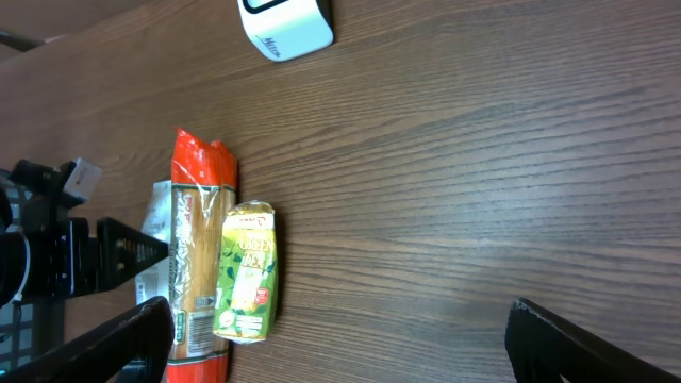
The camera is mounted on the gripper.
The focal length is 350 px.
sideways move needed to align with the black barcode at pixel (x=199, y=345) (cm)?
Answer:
I'd say 14.2 centimeters left.
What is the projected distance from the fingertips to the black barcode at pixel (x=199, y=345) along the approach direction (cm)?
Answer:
18.1 centimeters more.
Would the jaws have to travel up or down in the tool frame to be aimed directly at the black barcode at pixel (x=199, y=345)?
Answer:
The gripper should go down.
